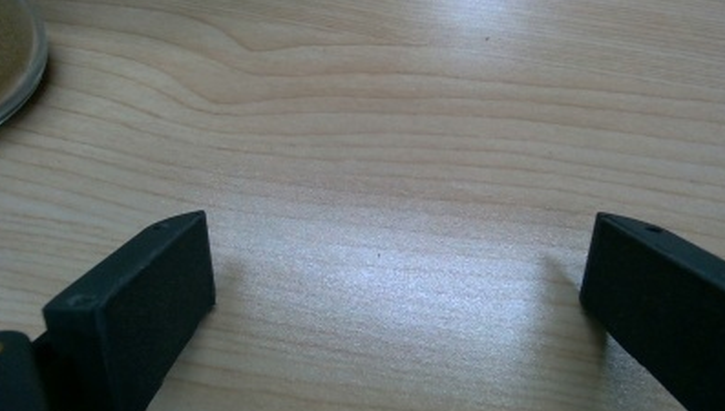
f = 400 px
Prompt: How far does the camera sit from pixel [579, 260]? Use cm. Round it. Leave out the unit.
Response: 13

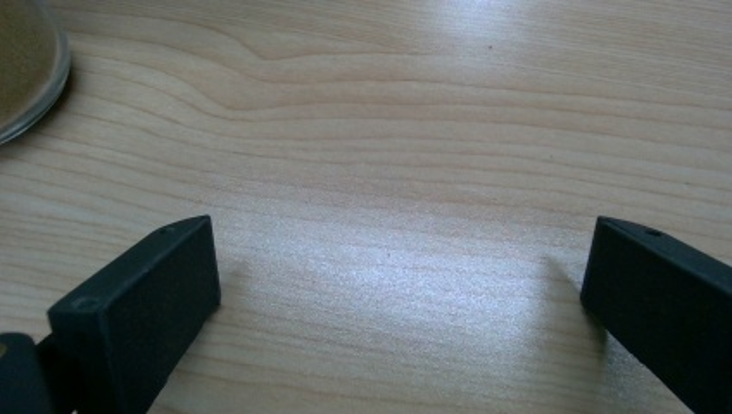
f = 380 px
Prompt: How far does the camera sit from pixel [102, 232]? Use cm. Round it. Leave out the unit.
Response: 14

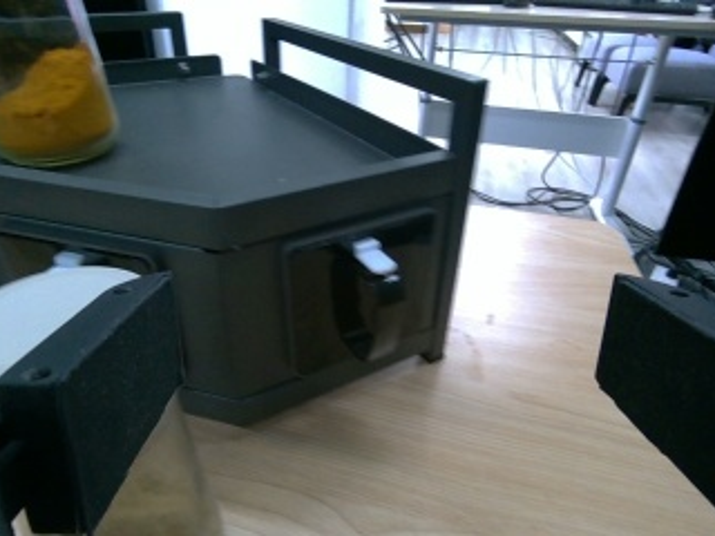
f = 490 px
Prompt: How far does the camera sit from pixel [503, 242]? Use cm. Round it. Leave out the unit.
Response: 39

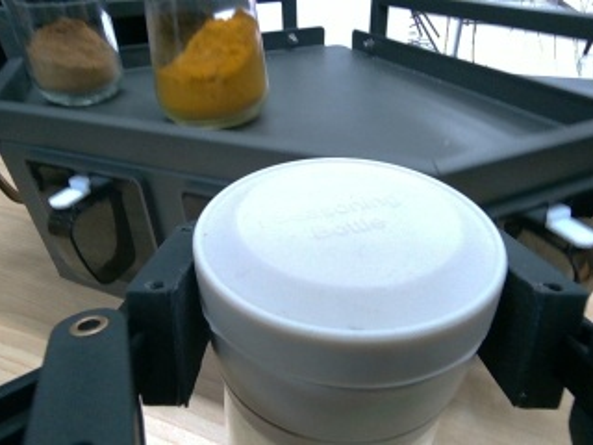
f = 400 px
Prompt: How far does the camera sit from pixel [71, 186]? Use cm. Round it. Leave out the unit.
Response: 18

